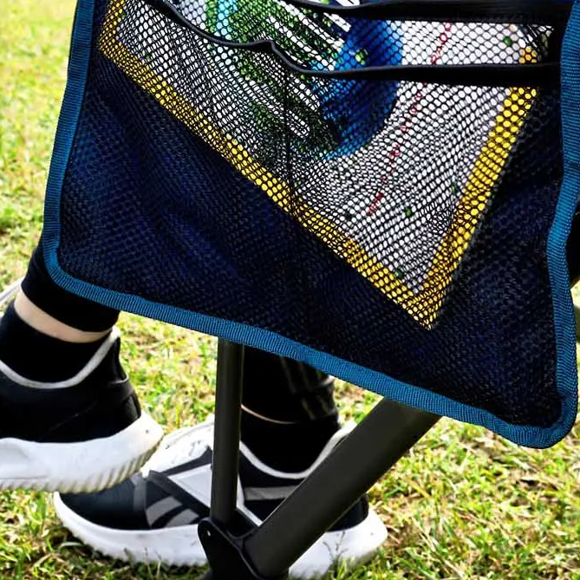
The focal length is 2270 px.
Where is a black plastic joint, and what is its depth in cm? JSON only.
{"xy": [231, 577], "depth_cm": 145.7}
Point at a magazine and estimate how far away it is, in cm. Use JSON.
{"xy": [315, 36], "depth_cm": 132.7}
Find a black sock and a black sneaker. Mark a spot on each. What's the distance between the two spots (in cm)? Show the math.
Black sock: pixel (36, 349), depth ≈ 165.5 cm
Black sneaker: pixel (186, 499), depth ≈ 180.1 cm
Gap in the image plane ≈ 16.5 cm
Depth gap = 180.1 - 165.5 = 14.6 cm
Distance = √(gap in the image plane² + depth gap²) = √(16.5² + 14.6²) = 22.0 cm
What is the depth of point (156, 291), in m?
1.423
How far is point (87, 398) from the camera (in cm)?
167.7
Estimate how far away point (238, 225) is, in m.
1.379
